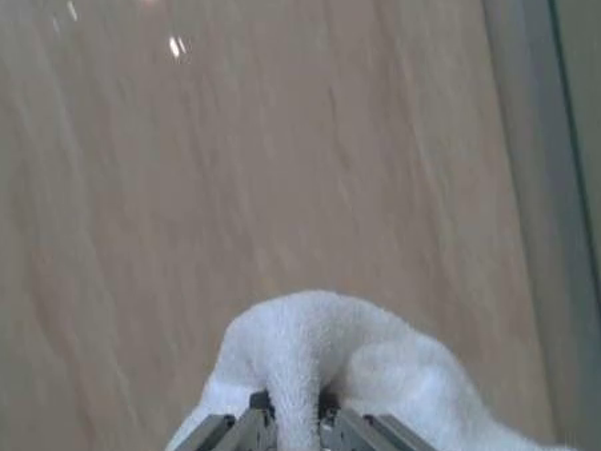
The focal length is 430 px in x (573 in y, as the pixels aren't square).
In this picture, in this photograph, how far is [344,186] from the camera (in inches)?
14.75

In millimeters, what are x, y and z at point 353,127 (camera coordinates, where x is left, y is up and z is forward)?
(-45, 62, 375)

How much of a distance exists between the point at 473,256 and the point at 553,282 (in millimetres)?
62

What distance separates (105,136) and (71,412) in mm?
179

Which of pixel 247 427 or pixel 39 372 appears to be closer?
pixel 247 427

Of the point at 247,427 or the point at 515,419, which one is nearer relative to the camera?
the point at 247,427

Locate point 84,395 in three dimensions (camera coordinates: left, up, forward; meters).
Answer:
(0.184, -0.108, 0.351)

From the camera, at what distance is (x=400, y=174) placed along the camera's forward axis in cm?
38.0

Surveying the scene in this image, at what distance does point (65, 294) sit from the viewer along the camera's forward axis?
34.8 cm

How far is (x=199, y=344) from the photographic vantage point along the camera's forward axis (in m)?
0.362

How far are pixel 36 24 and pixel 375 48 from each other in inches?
11.00

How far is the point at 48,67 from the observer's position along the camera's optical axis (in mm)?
346

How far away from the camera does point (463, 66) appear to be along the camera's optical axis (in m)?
0.385

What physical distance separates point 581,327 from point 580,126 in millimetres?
119

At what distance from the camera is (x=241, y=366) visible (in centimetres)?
21.3

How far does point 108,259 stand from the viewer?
35.2cm

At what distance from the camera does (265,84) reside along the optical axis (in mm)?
367

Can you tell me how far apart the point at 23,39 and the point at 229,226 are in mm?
203

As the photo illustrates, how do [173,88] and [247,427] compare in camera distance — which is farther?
[173,88]

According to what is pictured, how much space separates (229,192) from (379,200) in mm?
128

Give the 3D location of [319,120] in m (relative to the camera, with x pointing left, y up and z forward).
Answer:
(-0.016, 0.066, 0.372)
